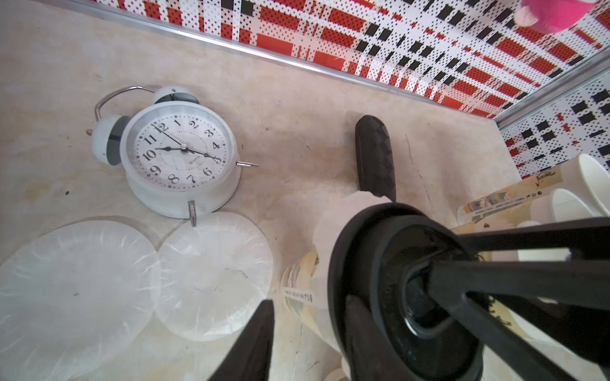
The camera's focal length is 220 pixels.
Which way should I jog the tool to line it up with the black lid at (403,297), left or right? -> Right.
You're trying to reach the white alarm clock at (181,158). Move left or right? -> Left.
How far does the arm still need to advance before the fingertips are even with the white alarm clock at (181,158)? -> 14.7 cm.
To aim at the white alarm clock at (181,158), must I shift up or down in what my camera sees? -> Up.
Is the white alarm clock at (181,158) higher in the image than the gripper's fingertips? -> Yes.
